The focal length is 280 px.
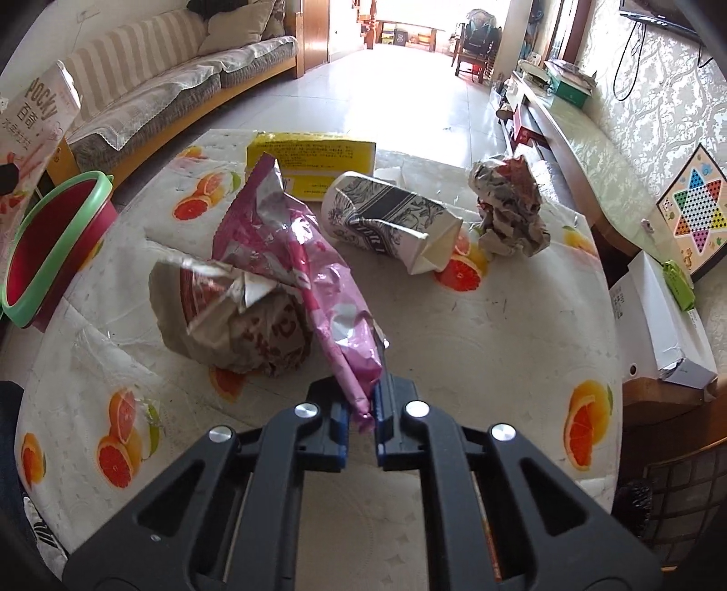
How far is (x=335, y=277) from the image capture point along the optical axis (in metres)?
0.110

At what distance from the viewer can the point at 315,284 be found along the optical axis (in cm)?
10.5

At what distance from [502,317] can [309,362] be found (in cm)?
13.6

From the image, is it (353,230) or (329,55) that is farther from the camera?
(329,55)

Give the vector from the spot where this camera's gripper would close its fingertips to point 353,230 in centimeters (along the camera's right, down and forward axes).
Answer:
(-0.6, -7.1, 4.8)

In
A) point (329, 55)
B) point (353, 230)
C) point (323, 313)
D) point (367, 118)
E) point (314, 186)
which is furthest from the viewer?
point (329, 55)

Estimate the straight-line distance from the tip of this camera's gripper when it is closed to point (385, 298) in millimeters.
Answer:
65

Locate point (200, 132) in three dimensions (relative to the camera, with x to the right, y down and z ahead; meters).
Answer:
(-0.883, -0.834, 1.182)

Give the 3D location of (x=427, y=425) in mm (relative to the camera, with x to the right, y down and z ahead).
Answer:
(19, 39, 70)

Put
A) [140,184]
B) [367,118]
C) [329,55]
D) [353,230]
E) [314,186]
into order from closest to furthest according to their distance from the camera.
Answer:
[353,230], [314,186], [140,184], [367,118], [329,55]

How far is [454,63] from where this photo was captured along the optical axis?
92.87 inches

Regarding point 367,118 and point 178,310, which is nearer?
point 178,310

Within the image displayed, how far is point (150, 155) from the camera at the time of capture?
0.852 meters

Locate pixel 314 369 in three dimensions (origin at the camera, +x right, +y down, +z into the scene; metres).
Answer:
(-0.027, 0.050, 0.157)

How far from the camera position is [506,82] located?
1.503m

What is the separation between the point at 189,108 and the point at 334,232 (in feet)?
4.331

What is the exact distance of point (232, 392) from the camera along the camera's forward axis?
14.4cm

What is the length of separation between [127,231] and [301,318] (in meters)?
0.236

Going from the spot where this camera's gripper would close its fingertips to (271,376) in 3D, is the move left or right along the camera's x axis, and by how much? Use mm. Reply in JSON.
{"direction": "left", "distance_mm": 54}

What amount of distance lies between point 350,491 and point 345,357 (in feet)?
0.295

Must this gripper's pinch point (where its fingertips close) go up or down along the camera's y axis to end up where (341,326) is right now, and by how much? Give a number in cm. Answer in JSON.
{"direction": "up", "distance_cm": 2.2}

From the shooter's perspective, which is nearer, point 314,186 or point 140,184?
point 314,186

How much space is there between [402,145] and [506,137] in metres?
0.603

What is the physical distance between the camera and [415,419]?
7.3cm

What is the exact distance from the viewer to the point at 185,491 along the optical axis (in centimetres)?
4.5

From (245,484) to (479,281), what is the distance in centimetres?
19.5

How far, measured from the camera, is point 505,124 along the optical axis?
126.0 cm
